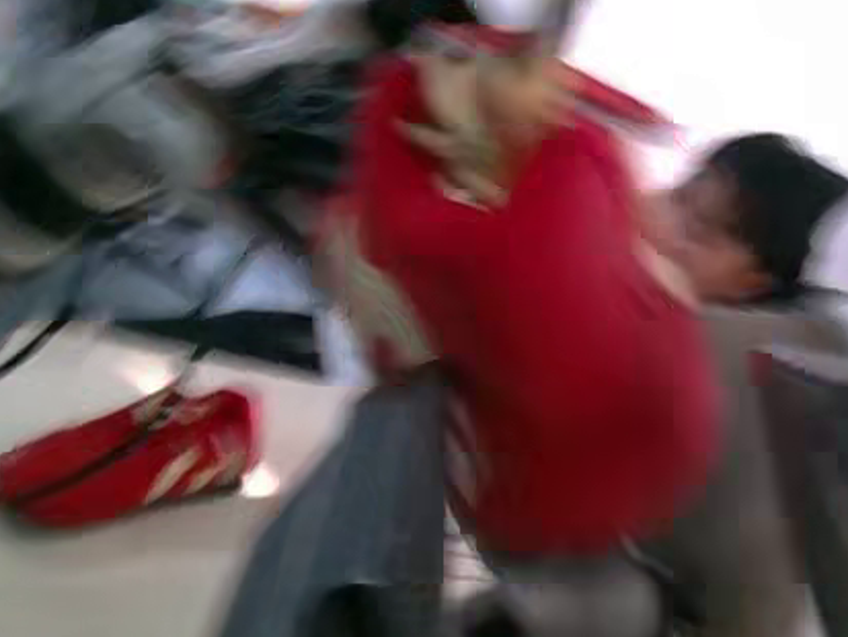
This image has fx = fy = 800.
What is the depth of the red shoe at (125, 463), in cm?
50.4
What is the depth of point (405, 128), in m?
0.110
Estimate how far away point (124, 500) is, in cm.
48.9
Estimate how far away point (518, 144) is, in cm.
10.7
